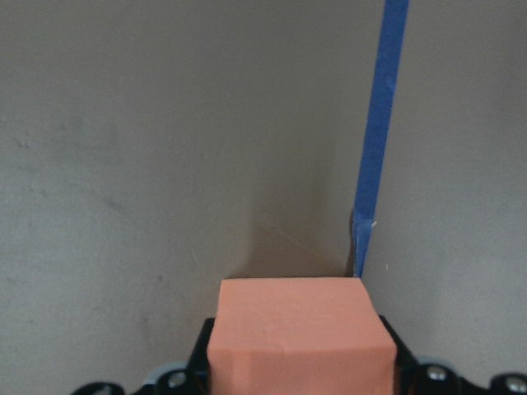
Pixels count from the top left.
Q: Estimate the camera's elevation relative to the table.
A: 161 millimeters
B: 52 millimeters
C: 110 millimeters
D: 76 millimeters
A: A
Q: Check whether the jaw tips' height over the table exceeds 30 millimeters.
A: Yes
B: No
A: B
